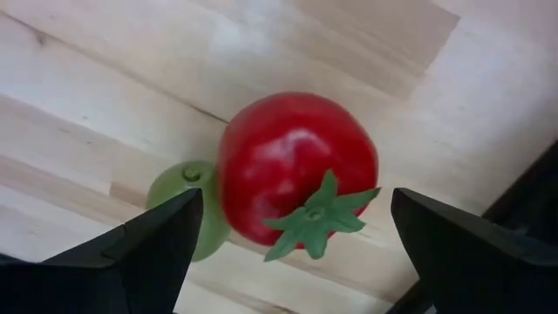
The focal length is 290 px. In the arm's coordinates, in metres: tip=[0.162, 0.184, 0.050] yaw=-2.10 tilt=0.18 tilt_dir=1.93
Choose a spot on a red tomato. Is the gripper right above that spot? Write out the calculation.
Red tomato: at (296, 178)
Spot straight below the gripper: (305, 204)
Offset right in the image ~ -0.003 m
Offset up in the image ~ 0.012 m
Image right, in the arm's axes = (cos(yaw), sin(yaw)) = (cos(-2.10), sin(-2.10)) = (-0.505, -0.863)
Image up, in the arm's axes = (-sin(yaw), cos(yaw)) = (0.863, -0.505)
Move = offset right * image right + offset up * image up = -0.003 * (-0.505, -0.863) + 0.012 * (0.863, -0.505) = (0.012, -0.003) m
Target = tip + move = (0.162, 0.184) + (0.012, -0.003) = (0.174, 0.181) m
Distance to move = sqrt(0.012**2 + (-0.003)**2) = 0.012 m
Lined up (within 0.02 m)? 0.012 < 0.02, so yes
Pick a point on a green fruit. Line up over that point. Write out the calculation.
Green fruit: at (212, 221)
Spot straight below the gripper: (305, 204)
Offset right in the image ~ -0.046 m
Offset up in the image ~ -0.029 m
Image right, in the arm's axes = (cos(yaw), sin(yaw)) = (cos(-2.10), sin(-2.10)) = (-0.505, -0.863)
Image up, in the arm's axes = (-sin(yaw), cos(yaw)) = (0.863, -0.505)
Move = offset right * image right + offset up * image up = -0.046 * (-0.505, -0.863) + (-0.029) * (0.863, -0.505) = (-0.002, 0.054) m
Target = tip + move = (0.162, 0.184) + (-0.002, 0.054) = (0.160, 0.238) m
Distance to move = sqrt((-0.002)**2 + 0.054**2) = 0.054 m
Lined up before moving (within 0.02 m)? 0.054 >= 0.02, so no
